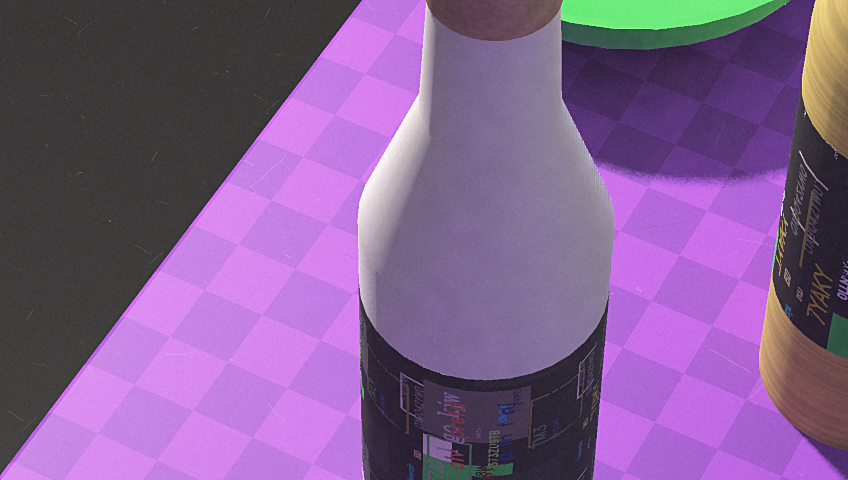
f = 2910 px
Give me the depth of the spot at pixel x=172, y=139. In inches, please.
around 83.9 in

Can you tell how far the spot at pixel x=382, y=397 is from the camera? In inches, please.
around 27.7 in

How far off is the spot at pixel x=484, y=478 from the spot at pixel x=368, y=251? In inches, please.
around 2.9 in

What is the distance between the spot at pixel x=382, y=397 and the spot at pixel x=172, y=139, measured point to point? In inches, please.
around 56.8 in

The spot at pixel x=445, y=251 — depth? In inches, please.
around 25.7 in

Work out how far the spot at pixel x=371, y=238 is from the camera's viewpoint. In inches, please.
around 26.3 in

